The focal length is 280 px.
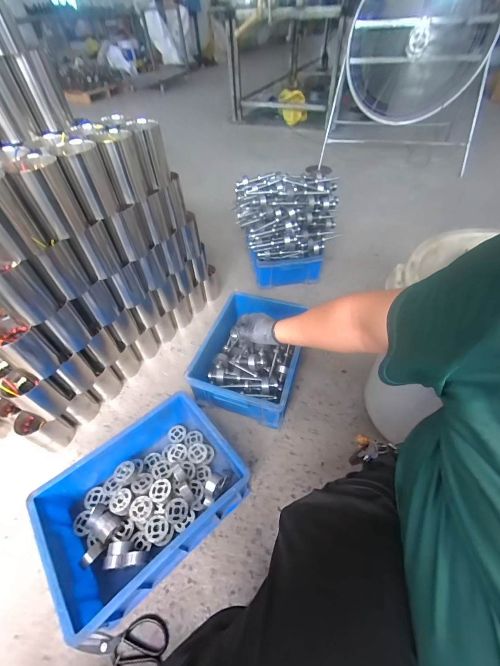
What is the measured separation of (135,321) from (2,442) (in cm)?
51.0

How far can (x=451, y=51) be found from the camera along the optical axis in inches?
69.88

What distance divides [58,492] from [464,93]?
3070mm

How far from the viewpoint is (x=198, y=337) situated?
1088mm

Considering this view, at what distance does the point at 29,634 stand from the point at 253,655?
2.130ft

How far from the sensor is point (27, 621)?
0.575 meters

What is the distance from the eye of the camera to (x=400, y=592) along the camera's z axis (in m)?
0.277

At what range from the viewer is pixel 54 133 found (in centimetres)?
60.8

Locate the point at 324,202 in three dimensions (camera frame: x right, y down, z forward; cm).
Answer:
(27.5, -47.8, 102.5)

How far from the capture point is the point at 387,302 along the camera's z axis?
392 mm

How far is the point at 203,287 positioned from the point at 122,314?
1.203 feet

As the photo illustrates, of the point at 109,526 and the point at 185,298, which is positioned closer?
the point at 109,526

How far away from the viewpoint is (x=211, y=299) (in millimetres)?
1184

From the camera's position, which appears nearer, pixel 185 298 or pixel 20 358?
pixel 20 358

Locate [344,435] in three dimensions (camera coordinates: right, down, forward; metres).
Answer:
(0.274, 0.297, 0.806)

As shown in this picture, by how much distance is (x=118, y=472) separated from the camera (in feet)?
2.296

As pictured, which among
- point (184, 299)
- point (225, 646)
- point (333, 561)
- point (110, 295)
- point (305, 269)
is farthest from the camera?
point (305, 269)

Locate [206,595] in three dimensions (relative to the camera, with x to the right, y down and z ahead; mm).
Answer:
(-94, 562, 598)

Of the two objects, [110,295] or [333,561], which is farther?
[110,295]

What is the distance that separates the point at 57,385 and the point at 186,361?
15.18 inches

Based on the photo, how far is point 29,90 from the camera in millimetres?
571

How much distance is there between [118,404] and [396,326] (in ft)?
2.848

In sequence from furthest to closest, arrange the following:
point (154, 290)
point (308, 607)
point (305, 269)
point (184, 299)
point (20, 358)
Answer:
point (305, 269) → point (184, 299) → point (154, 290) → point (20, 358) → point (308, 607)
